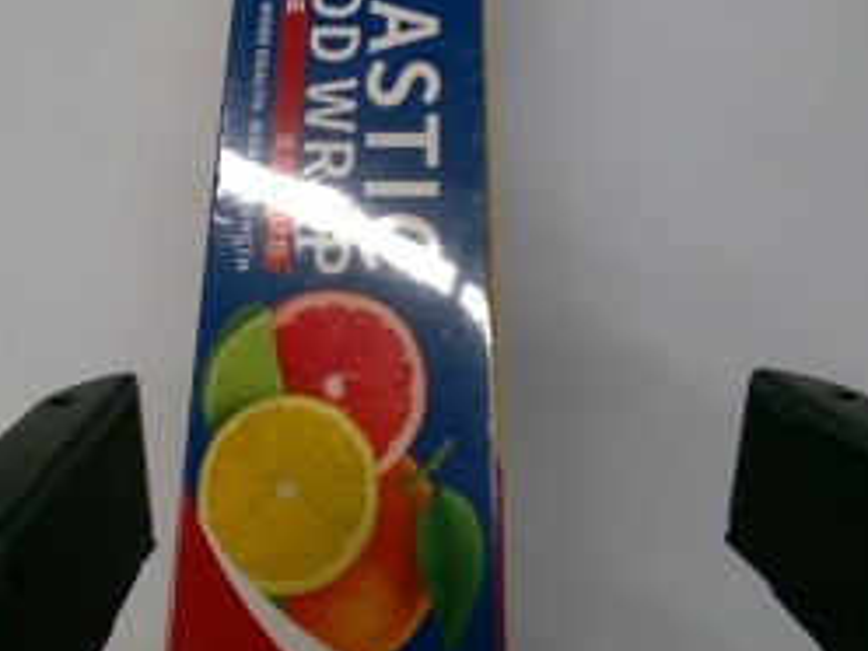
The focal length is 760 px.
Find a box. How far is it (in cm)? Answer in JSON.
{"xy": [334, 624], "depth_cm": 11.4}
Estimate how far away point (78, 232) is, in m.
0.197
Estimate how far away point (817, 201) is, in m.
0.199
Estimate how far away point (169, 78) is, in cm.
21.1
